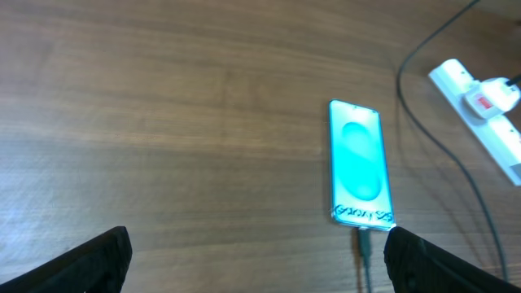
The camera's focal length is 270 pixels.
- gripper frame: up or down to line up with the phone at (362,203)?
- Down
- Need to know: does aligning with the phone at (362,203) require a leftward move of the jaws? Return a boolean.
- False
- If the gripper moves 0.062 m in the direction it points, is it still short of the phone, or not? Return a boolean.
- True
